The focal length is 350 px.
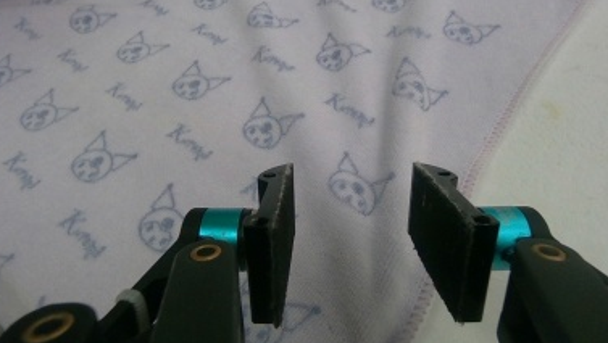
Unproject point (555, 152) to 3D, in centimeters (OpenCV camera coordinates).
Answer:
(10.5, -0.8, 14.2)

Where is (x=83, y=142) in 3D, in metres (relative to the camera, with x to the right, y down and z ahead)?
(-0.107, -0.014, 0.173)

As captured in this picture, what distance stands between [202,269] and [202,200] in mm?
86

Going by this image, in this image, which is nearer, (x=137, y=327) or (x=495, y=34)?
(x=137, y=327)

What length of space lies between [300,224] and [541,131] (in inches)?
4.41

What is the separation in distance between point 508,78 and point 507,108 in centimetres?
2.1

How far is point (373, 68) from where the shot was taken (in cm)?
18.3

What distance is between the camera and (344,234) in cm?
13.2

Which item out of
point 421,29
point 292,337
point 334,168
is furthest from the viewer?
point 421,29

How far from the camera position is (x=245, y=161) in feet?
0.508

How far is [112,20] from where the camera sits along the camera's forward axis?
0.236 meters

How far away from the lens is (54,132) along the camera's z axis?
0.180 m

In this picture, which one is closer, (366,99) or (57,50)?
(366,99)

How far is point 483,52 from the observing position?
18.0 centimetres

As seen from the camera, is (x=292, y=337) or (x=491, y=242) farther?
(x=292, y=337)

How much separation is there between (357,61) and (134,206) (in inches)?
5.07

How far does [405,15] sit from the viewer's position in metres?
0.204

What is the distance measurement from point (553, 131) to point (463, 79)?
0.047 metres

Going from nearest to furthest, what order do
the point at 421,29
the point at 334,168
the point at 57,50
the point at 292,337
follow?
the point at 292,337
the point at 334,168
the point at 421,29
the point at 57,50

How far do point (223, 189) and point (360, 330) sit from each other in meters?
0.077

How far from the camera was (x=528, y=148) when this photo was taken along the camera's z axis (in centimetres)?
14.4

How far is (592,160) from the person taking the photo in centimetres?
13.8

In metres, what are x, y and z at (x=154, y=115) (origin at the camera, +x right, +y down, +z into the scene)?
(-0.074, -0.028, 0.177)
